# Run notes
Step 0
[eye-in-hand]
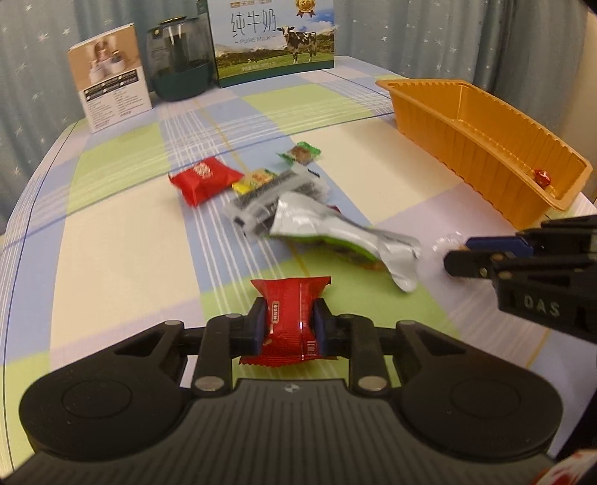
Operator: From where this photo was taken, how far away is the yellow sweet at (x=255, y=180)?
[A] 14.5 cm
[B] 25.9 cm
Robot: B
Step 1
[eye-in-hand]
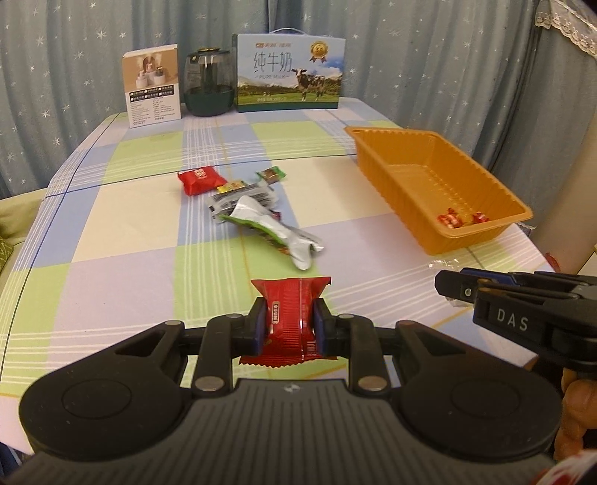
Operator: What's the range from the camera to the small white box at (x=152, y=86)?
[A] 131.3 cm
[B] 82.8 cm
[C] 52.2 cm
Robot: C
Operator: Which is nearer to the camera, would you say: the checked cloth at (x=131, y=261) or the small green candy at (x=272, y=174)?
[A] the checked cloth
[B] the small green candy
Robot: A
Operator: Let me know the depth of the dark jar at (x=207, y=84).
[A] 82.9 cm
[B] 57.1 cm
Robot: B
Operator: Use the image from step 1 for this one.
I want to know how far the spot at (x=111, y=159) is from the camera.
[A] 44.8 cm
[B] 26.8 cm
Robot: A
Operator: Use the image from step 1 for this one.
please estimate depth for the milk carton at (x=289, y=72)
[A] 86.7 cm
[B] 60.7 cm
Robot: B
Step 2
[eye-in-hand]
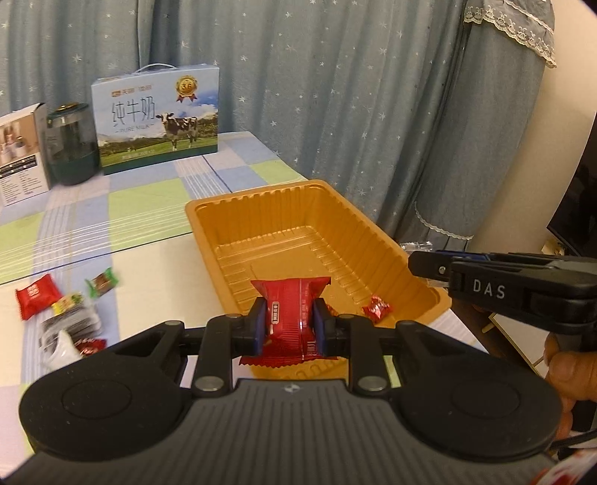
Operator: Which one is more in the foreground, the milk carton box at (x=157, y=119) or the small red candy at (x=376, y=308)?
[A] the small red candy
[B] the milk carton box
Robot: A
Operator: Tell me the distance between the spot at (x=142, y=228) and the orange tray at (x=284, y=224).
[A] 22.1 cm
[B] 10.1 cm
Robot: A
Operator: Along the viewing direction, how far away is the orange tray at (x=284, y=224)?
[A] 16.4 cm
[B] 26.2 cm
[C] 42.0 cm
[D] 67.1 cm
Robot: C
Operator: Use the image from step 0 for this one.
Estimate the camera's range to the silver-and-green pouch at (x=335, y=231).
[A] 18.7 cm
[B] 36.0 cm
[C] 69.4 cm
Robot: A
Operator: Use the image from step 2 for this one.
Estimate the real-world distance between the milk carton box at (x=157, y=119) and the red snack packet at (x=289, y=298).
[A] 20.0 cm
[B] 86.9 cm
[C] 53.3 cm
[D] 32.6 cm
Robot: C
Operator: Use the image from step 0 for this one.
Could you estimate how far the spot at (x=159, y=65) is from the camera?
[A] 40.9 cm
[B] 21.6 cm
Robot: A
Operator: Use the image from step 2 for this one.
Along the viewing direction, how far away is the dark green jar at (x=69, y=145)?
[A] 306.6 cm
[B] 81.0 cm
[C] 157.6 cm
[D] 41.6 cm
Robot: D
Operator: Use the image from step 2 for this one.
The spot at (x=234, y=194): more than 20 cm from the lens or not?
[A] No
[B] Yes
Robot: B
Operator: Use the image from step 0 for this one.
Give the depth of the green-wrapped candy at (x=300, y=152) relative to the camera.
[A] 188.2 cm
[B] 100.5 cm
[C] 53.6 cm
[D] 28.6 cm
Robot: D
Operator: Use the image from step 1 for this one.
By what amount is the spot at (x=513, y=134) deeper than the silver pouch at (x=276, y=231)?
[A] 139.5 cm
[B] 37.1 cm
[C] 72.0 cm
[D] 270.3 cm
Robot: C
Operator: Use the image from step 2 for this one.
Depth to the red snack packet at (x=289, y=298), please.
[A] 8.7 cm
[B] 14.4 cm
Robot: B
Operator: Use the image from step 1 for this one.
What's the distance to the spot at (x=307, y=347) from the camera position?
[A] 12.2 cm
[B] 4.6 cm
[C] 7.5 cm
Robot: A
